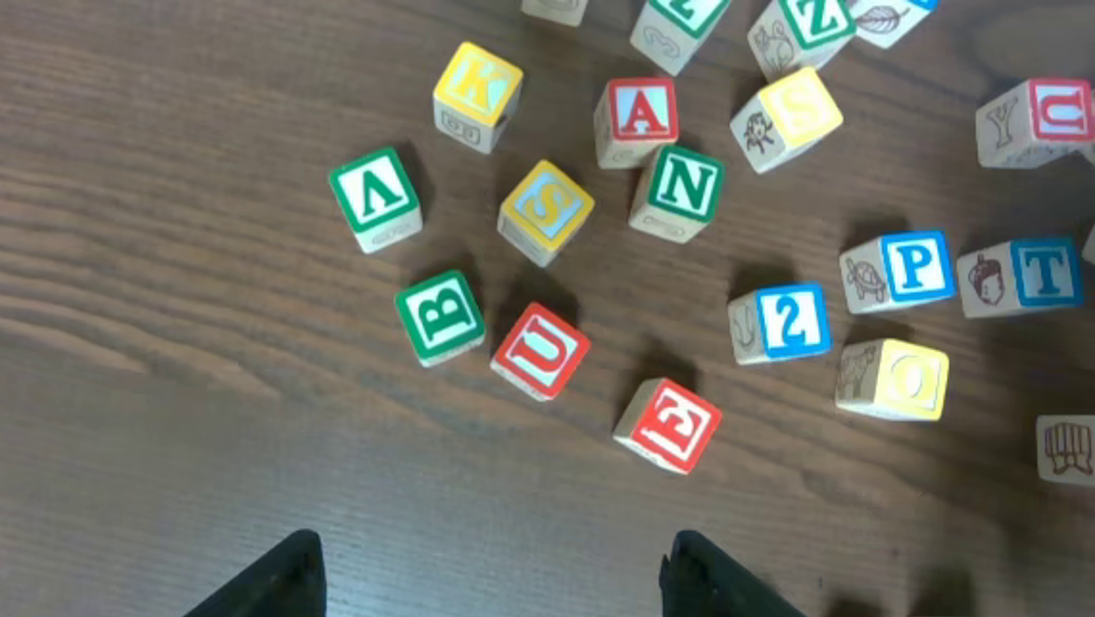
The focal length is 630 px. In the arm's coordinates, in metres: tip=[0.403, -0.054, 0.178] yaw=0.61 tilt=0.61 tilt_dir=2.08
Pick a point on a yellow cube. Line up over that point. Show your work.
Yellow cube: at (896, 373)
Going straight down, the gripper lands at: (454, 482)
Offset right in the image ≈ 0.184 m
Offset up in the image ≈ 0.049 m
Image right, in the arm's axes = (cos(yaw), sin(yaw)) = (cos(0.61), sin(0.61)) = (0.820, 0.573)
Image up, in the arm's axes = (-sin(yaw), cos(yaw)) = (-0.573, 0.820)
Move = offset right * image right + offset up * image up = 0.184 * (0.820, 0.573) + 0.049 * (-0.573, 0.820) = (0.123, 0.146) m
New position = tip + move = (0.403, -0.054) + (0.123, 0.146) = (0.526, 0.092) m
Length of the move = sqrt(0.123^2 + 0.146^2) = 0.191 m
Already lined up (within 0.02 m)? 0.191 >= 0.02, so no
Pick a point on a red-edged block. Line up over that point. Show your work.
Red-edged block: at (546, 346)
Going straight down, the gripper lands at: (454, 482)
Offset right in the image ≈ 0.035 m
Offset up in the image ≈ 0.057 m
Image right, in the arm's axes = (cos(yaw), sin(yaw)) = (cos(0.61), sin(0.61)) = (0.820, 0.573)
Image up, in the arm's axes = (-sin(yaw), cos(yaw)) = (-0.573, 0.820)
Move = offset right * image right + offset up * image up = 0.035 * (0.820, 0.573) + 0.057 * (-0.573, 0.820) = (-0.004, 0.067) m
New position = tip + move = (0.403, -0.054) + (-0.004, 0.067) = (0.399, 0.013) m
Length of the move = sqrt((-0.004)^2 + 0.067^2) = 0.067 m
Already lined up (within 0.02 m)? 0.067 >= 0.02, so no
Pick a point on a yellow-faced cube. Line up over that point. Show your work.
Yellow-faced cube: at (477, 93)
Going straight down, the gripper lands at: (454, 482)
Offset right in the image ≈ 0.005 m
Offset up in the image ≈ 0.166 m
Image right, in the arm's axes = (cos(yaw), sin(yaw)) = (cos(0.61), sin(0.61)) = (0.820, 0.573)
Image up, in the arm's axes = (-sin(yaw), cos(yaw)) = (-0.573, 0.820)
Move = offset right * image right + offset up * image up = 0.005 * (0.820, 0.573) + 0.166 * (-0.573, 0.820) = (-0.091, 0.139) m
New position = tip + move = (0.403, -0.054) + (-0.091, 0.139) = (0.312, 0.085) m
Length of the move = sqrt((-0.091)^2 + 0.139^2) = 0.166 m
Already lined up (within 0.02 m)? 0.166 >= 0.02, so no
